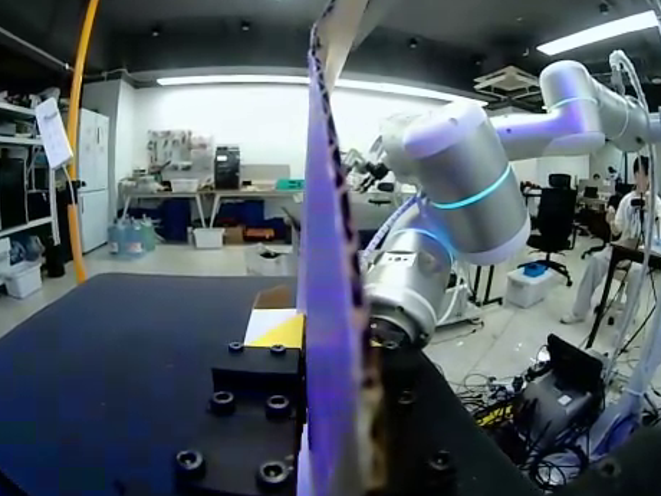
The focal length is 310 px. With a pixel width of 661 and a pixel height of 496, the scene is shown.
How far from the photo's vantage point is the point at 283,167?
4371 millimetres

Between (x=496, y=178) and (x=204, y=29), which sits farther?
(x=204, y=29)

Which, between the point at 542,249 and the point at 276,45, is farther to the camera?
the point at 276,45

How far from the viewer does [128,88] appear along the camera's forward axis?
368.5 centimetres

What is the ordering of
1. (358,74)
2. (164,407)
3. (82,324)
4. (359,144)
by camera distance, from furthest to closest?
(359,144) → (358,74) → (82,324) → (164,407)

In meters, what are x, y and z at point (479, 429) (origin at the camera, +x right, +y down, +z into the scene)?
(0.157, 0.197, 0.252)

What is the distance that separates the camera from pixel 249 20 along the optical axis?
11.397ft

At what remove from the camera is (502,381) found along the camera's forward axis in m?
1.312

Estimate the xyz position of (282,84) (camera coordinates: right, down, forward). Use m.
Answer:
(-0.764, -2.626, 4.336)

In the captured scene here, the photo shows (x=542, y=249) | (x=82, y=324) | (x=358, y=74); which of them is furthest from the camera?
(x=358, y=74)

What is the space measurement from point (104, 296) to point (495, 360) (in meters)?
1.858

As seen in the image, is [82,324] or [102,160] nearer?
[82,324]

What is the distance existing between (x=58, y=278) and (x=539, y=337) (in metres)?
4.268

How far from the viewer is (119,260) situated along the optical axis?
118.00 inches

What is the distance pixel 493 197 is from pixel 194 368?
0.419 meters

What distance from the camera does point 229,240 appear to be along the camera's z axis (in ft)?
13.411

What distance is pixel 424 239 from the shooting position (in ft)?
1.161

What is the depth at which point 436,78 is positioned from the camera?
4.443 m

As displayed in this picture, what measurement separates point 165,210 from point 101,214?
3.384 ft

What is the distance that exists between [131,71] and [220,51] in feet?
5.133

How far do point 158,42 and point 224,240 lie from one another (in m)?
3.446

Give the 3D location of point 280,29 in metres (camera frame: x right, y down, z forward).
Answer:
(-0.750, -3.393, 3.807)

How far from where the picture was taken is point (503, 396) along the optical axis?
1139mm
